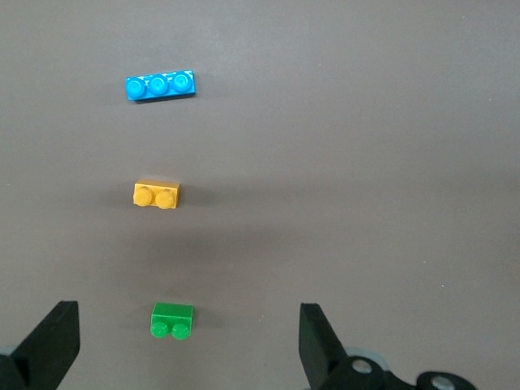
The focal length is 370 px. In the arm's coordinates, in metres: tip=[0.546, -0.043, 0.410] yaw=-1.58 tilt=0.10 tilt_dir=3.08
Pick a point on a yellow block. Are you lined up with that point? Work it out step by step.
Yellow block: at (157, 194)
Going straight down, the gripper lands at: (209, 159)
Offset right in the picture ≈ -0.076 m
Offset up in the picture ≈ -0.043 m
Picture right, in the arm's axes = (cos(yaw), sin(yaw)) = (cos(-1.58), sin(-1.58)) = (-0.009, -1.000)
Picture up, in the arm's axes = (-sin(yaw), cos(yaw)) = (1.000, -0.009)
Move = offset right × picture right + offset up × picture up = -0.076 × (-0.009, -1.000) + (-0.043) × (1.000, -0.009) = (-0.042, 0.076) m
New position = tip + move = (0.546, -0.043) + (-0.042, 0.076) = (0.504, 0.033) m
Distance to move = √((-0.042)² + 0.076²) = 0.087 m
Lined up (within 0.02 m)? 0.087 ≥ 0.02, so no
